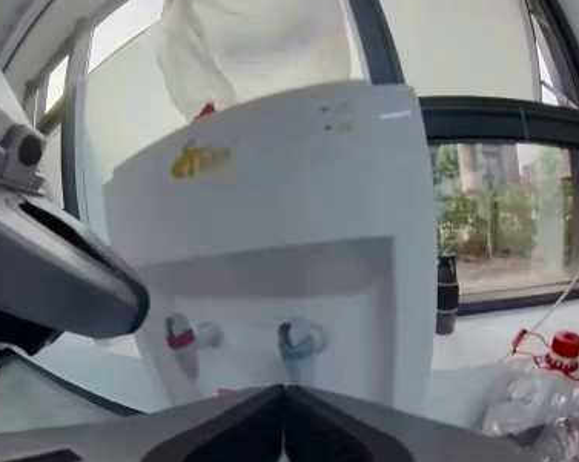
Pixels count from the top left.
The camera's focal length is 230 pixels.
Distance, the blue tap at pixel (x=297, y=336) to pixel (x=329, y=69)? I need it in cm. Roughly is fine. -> roughly 27 centimeters
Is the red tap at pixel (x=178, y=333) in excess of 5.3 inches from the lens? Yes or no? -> Yes.
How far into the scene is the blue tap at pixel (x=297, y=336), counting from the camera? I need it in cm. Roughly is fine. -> The camera is 16 centimeters from the blue tap at pixel (x=297, y=336).
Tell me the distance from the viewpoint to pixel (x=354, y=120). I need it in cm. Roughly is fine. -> 13 centimeters.
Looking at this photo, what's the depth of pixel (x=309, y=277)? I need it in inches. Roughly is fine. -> 6 inches, roughly.
